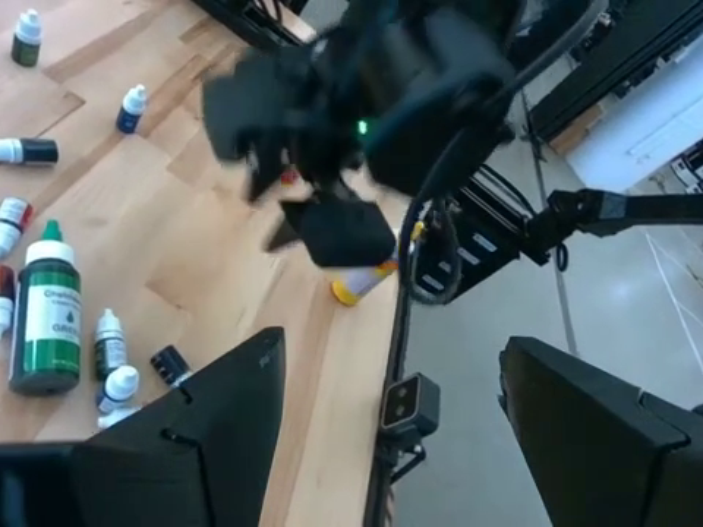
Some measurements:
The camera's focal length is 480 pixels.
> Which way, right or left in the camera's view, would the orange-and-yellow bottle seen at column 356, row 280 move if kicked on the side turned away from the green bottle seen at column 47, row 322?
1: left
2: right
1
> Suppose the orange-and-yellow bottle seen at column 356, row 280 stays put and the green bottle seen at column 47, row 322 is blown away from it. Would the green bottle seen at column 47, row 322 drift to the right in the photo?
1: no
2: yes
1
> Switching sharp focus from the orange-and-yellow bottle seen at column 356, row 280 to the green bottle seen at column 47, row 322, should the focus distance move nearer or farther?
1: farther
2: nearer
2
